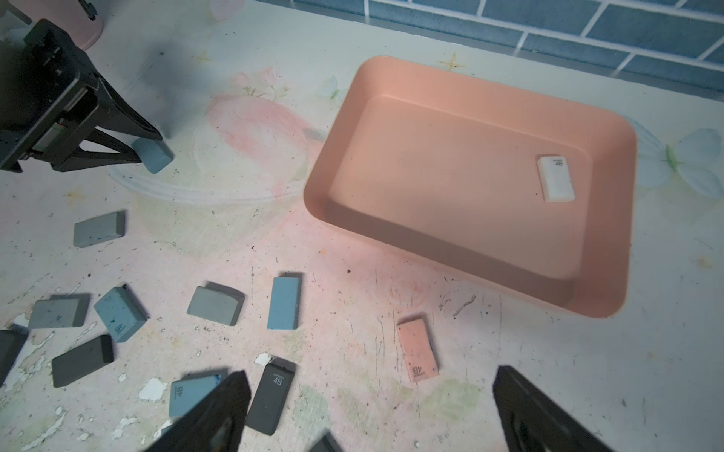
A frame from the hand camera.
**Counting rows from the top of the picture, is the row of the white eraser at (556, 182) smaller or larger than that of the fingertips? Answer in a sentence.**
The row number is smaller for the white eraser at (556, 182).

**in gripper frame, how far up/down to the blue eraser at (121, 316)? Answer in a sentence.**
The up/down move of the end effector in its own frame that lines it up with the blue eraser at (121, 316) is 8.4 cm down.

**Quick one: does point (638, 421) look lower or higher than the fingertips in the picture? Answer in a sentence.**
Point (638, 421) is lower in the picture.

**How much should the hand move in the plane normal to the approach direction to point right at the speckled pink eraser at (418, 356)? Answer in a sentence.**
In the end effector's frame, pointing the fingers straight at the speckled pink eraser at (418, 356) calls for a shift of 4.5 cm to the right and 9.7 cm down.

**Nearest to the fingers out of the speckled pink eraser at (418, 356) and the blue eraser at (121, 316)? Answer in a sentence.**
Measured against the speckled pink eraser at (418, 356) and the blue eraser at (121, 316), the gripper tips sit closer to the speckled pink eraser.

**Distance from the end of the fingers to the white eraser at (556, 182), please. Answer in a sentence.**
The white eraser at (556, 182) is located 27.4 cm from the end effector's fingertips.

